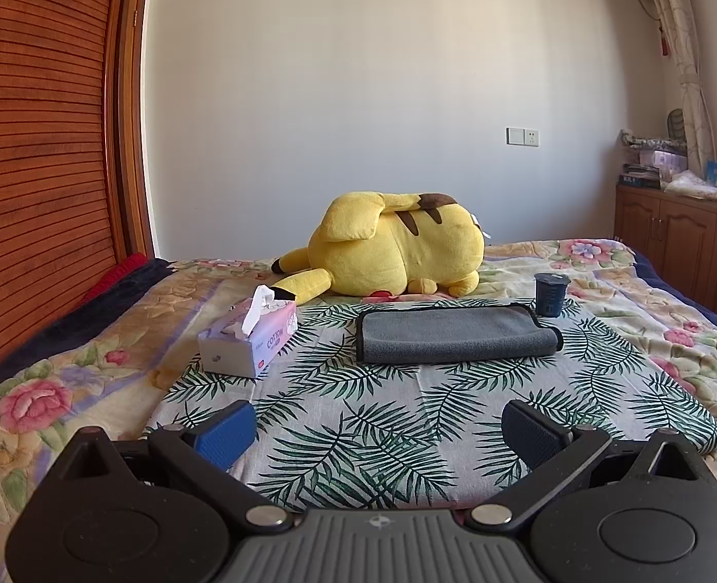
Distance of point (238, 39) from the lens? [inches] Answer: Point (238, 39) appears at a camera distance of 60.6 inches.
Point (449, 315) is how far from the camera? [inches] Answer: Looking through the camera, point (449, 315) is about 24.9 inches away.
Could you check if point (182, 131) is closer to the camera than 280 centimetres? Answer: yep
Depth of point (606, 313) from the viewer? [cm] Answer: Point (606, 313) sits 67.2 centimetres from the camera.
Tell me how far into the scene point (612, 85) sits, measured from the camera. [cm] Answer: Looking through the camera, point (612, 85) is about 151.8 centimetres away.
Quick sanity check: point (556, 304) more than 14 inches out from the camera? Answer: yep
